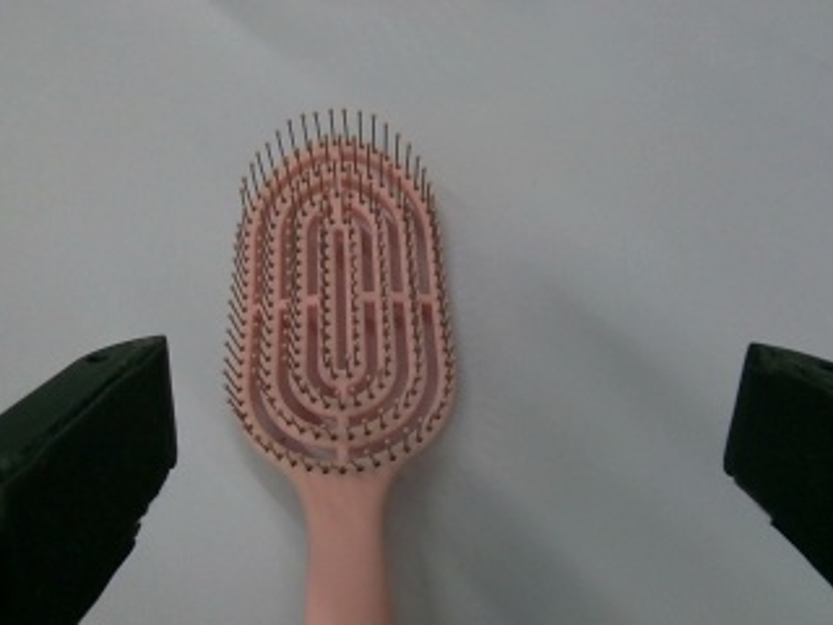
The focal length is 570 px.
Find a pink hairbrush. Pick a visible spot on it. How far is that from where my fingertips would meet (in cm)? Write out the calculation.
Where the fingertips would meet: pixel (436, 345), depth ≈ 11.2 cm
Pink hairbrush: pixel (342, 347), depth ≈ 18.2 cm
Ahead = object depth − fingertip depth = 18.2 − 11.2 = 7.0 cm
Right of the fingertips ≈ -2.5 cm
Down from the fingertips ≈ 0.5 cm
Total distance = √(ahead² + right² + down²) = √(7.0² + (-2.5)² + 0.5²) = 7.4 cm
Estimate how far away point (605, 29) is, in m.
0.254
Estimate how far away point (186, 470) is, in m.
0.176
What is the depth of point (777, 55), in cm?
24.7
